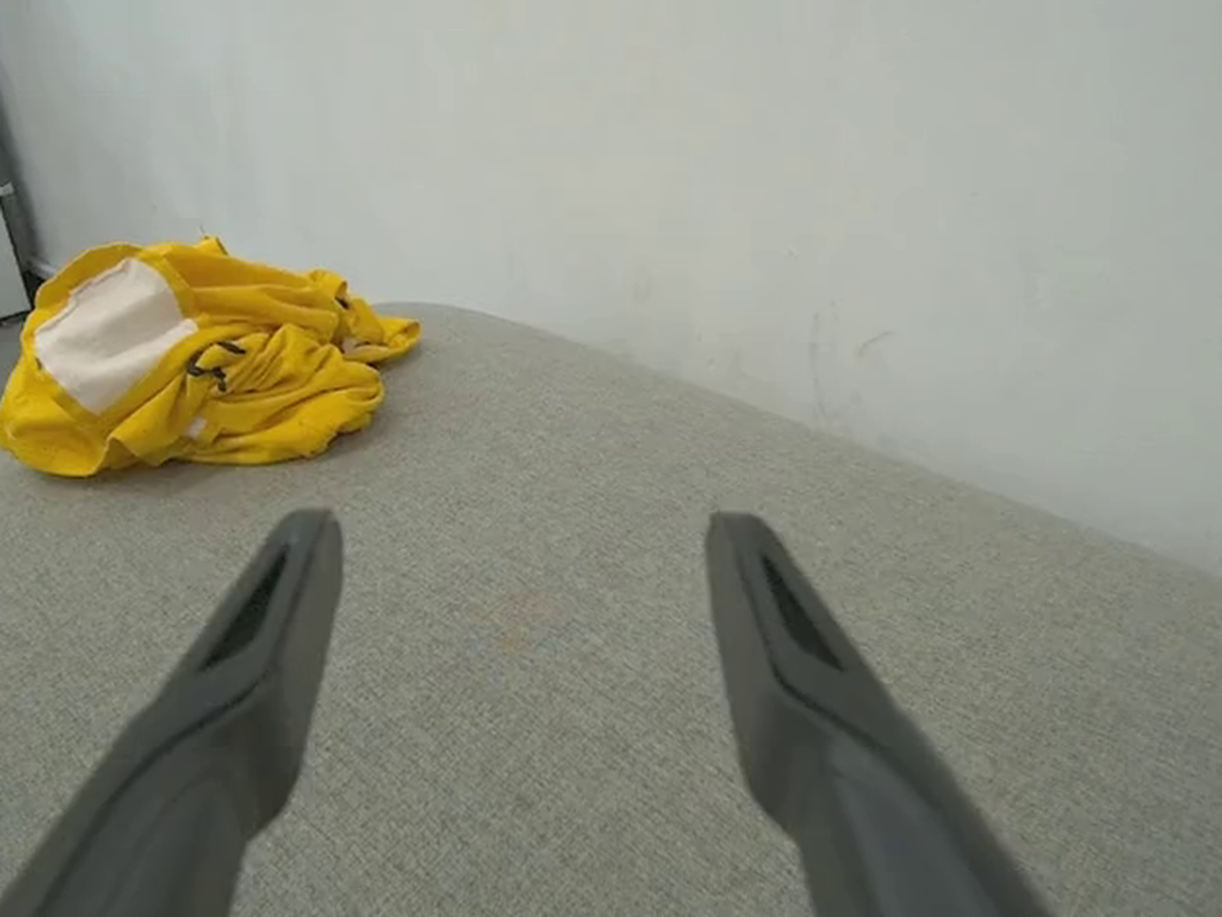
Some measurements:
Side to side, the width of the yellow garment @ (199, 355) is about 9.9 cm.
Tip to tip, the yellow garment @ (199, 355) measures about 20.8 cm.
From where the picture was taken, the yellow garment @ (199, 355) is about 41.7 cm away.
